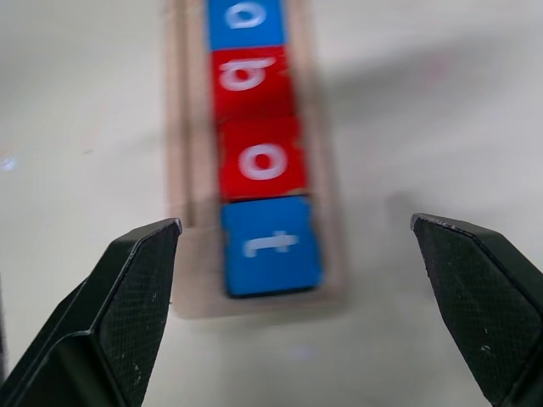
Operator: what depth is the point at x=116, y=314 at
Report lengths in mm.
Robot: 62
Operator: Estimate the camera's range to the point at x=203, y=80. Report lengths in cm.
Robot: 15
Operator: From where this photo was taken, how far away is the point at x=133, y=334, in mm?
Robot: 68
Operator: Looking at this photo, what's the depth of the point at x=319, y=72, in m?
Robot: 0.16
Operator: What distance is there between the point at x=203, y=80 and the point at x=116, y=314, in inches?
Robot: 5
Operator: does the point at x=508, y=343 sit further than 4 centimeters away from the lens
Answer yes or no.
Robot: Yes.
